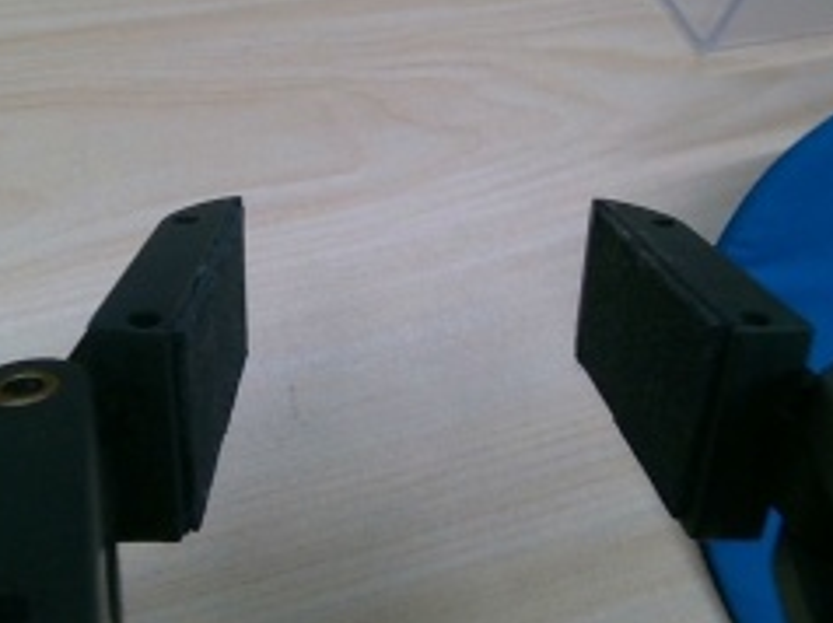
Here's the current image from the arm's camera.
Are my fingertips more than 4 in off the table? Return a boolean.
false
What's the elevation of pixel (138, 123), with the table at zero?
0.0 in
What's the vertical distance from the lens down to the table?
5.7 in
